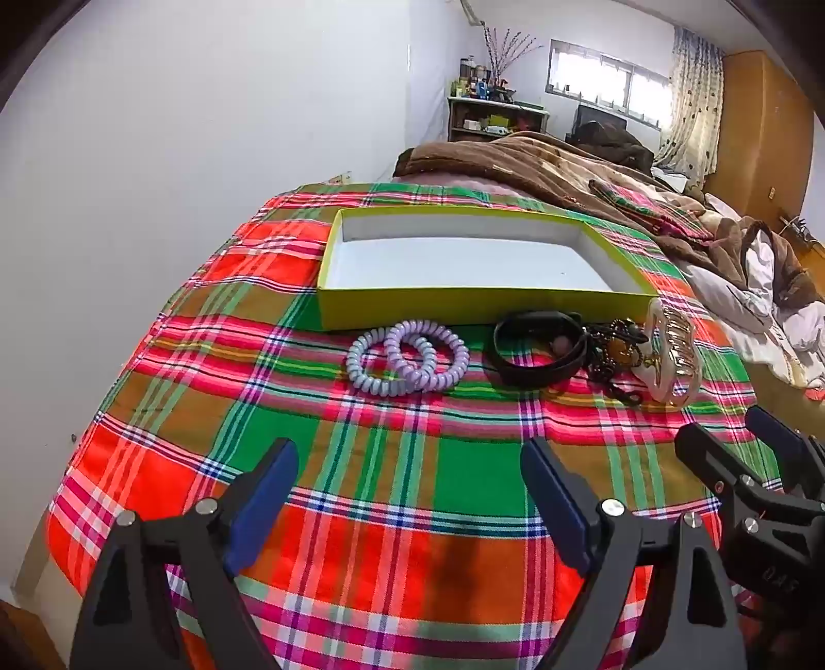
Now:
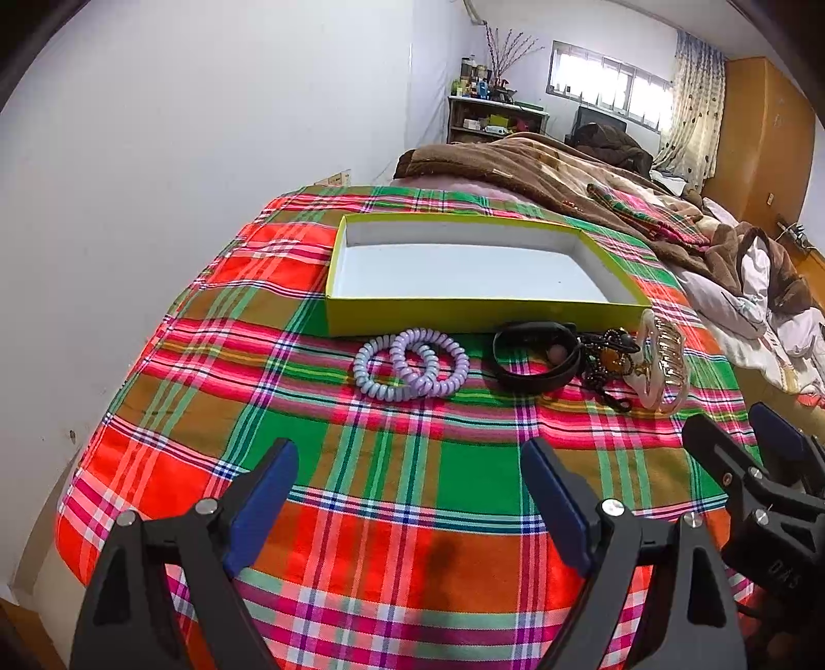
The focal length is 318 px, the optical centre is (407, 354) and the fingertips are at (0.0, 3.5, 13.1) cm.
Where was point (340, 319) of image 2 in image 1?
[333, 311]
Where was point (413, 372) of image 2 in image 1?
[408, 365]
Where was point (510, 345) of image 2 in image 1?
[512, 336]
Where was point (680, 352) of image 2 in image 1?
[690, 342]
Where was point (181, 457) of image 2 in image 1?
[168, 455]
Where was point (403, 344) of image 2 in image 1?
[398, 335]
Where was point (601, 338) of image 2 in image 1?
[608, 328]
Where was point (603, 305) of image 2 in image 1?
[609, 294]
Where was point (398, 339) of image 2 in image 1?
[393, 331]
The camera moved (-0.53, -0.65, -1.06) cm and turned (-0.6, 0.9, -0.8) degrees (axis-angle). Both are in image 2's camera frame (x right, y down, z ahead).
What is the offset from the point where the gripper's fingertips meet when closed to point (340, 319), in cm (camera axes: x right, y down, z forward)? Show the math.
Same point in image 1: (333, 311)
Lens distortion: small
Corrected for the turn = (333, 311) rotated by (0.6, -0.9, 0.8) degrees = (328, 306)
Disparity in y = 306 - 319 = -13 px
Pixels from centre = 306 - 354 = -48 px
Depth = (focal length * move down - pixels from centre * move ahead) / disparity = (318 * (-0.65) - (-48) * (-1.06)) / (-13) = (-206.7 - 50.88) / (-13) = -257.58 / (-13) = 19.8 cm
Right of the camera = (x - centre x) * depth / focal length = (340 - 407) * 19.8 / 318 = -4.2 cm
Down from the camera = (y - centre y) * depth / focal length = (319 - 354) * 19.8 / 318 = -2.2 cm
From the fingertips = (right, down, depth) - fingertips = (-4.2, -2.2, 19.8) - (0.0, 3.5, 13.1) = (-4.2, -5.7, 6.7) cm
If I closed now, would that point be between the fingertips? no
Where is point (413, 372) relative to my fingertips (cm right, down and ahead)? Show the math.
Same point in image 1: (408, 365)
Lens distortion: small
Corrected for the turn = (408, 365) rotated by (0.6, -0.9, 0.8) degrees = (403, 362)
Disparity in x = 403 - 413 = -10 px
Pixels from centre = 403 - 407 = -4 px
Depth = (focal length * move right - pixels from centre * move ahead) / disparity = (318 * (-0.53) - (-4) * (-1.06)) / (-10) = (-168.54 - 4.24) / (-10) = -172.78 / (-10) = 17.3 cm
Right of the camera = (x - centre x) * depth / focal length = (413 - 407) * 17.3 / 318 = 0.3 cm
Down from the camera = (y - centre y) * depth / focal length = (372 - 354) * 17.3 / 318 = 1.0 cm
From the fingertips = (right, down, depth) - fingertips = (0.3, 1.0, 17.3) - (0.0, 3.5, 13.1) = (0.3, -2.5, 4.2) cm
If I closed now, would that point be between the fingertips? no
